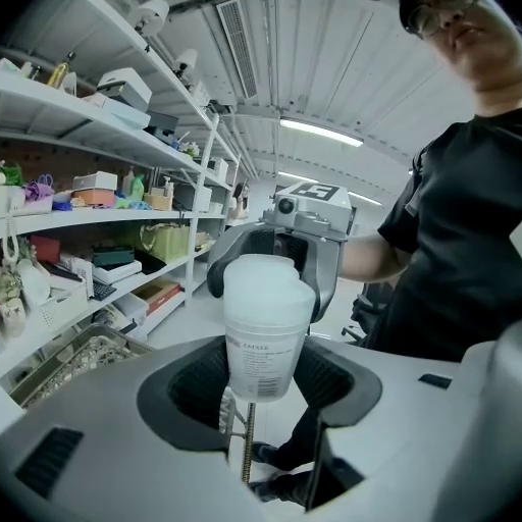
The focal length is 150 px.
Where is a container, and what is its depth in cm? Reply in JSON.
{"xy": [269, 305], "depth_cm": 7.5}
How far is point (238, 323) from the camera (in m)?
0.081
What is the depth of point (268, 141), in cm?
298.6
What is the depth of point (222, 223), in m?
2.308
